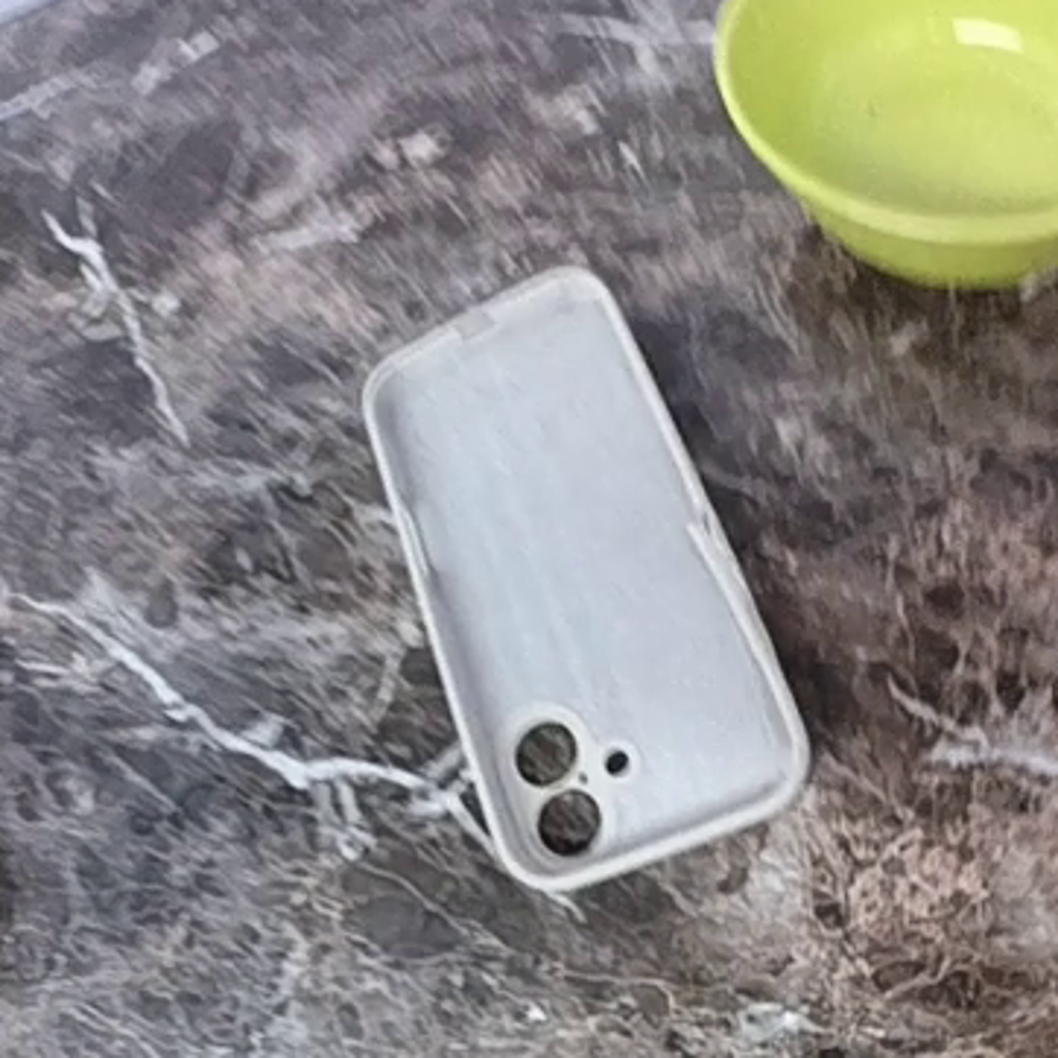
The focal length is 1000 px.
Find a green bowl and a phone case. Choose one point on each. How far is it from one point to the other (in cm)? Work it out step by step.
Green bowl: pixel (965, 89), depth: about 21.7 cm
Phone case: pixel (621, 705), depth: about 23.2 cm
Difference in the image plane: about 18.7 cm
Depth difference = 23.2 - 21.7 = 1.5 cm
Straight-line distance = sqrt(difference in the image plane^2 + depth difference^2) = sqrt(18.7^2 + 1.5^2) = 18.8 cm
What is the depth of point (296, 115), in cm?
33.8
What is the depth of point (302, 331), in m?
0.31
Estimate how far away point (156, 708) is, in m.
0.30
